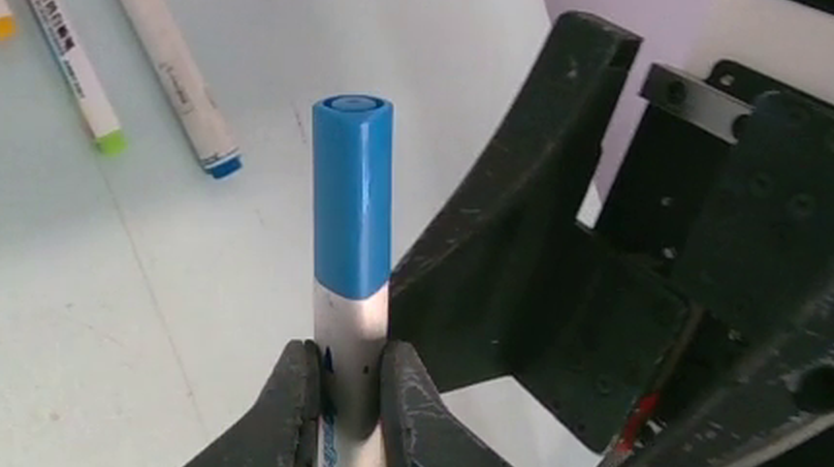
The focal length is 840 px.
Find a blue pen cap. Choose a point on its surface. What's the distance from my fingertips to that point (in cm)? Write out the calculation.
Where the fingertips would meet: pixel (353, 363), depth ≈ 14.9 cm
Blue pen cap: pixel (352, 124), depth ≈ 12.2 cm
Ahead = object depth - fingertip depth = 12.2 - 14.9 = -2.7 cm
Right of the fingertips ≈ 0.0 cm
Down from the fingertips ≈ -3.8 cm
Distance = √(ahead² + right² + down²) = √((-2.7)² + 0.0² + (-3.8)²) = 4.7 cm
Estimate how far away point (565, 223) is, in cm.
20.9
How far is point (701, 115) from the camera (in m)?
0.194
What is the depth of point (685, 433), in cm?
15.0
